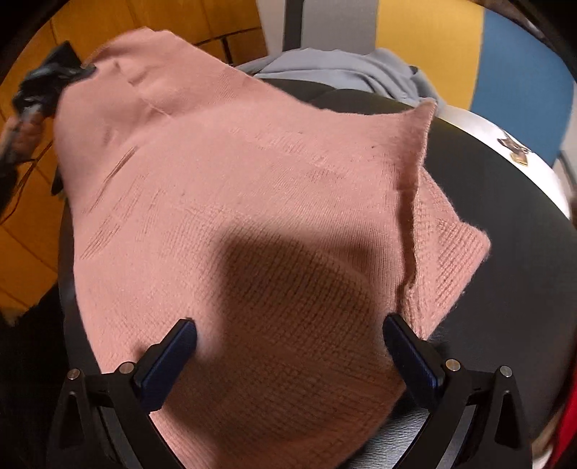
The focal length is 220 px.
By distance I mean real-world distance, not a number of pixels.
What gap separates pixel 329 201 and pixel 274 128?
0.330ft

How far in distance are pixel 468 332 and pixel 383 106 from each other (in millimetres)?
312

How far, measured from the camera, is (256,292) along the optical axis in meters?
0.118

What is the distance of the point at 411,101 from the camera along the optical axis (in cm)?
47.4

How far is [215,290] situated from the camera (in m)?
0.121

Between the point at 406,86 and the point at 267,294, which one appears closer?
the point at 267,294

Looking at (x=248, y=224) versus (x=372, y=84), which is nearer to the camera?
(x=248, y=224)

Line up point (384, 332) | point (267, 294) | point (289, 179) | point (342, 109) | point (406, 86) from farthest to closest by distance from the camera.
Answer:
point (406, 86) → point (342, 109) → point (289, 179) → point (267, 294) → point (384, 332)

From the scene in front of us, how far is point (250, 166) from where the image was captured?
0.165 m

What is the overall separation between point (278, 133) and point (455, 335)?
0.211m

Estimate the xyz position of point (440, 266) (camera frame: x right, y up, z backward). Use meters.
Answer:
(0.089, -0.009, -0.106)

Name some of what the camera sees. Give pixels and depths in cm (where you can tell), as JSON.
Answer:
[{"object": "dark round table", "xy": [505, 253]}, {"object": "pale blue garment", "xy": [343, 72], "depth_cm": 49.7}]

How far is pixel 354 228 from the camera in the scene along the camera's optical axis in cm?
13.0

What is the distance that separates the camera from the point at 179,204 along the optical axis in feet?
0.507

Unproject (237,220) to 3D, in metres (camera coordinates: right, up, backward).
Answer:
(-0.031, 0.020, -0.139)

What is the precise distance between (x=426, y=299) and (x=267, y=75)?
85.6cm

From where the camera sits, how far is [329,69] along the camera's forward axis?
52.0 cm

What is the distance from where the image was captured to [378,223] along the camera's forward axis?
0.131m
